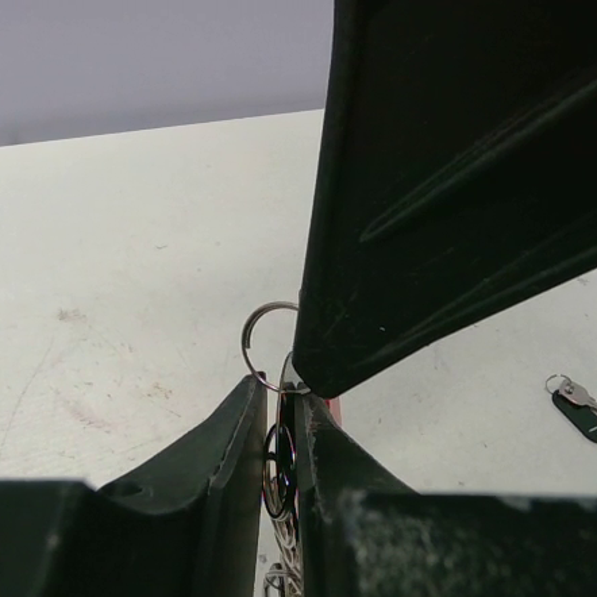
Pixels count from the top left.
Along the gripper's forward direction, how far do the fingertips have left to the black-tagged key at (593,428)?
That'd be 104 millimetres.
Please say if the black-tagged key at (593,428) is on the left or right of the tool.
Right for the black-tagged key at (593,428).
